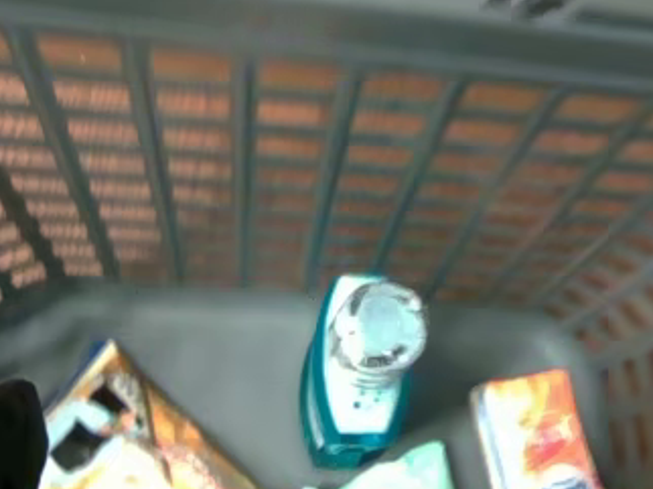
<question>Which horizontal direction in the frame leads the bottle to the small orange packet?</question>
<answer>right</answer>
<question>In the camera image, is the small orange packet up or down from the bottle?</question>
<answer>down</answer>
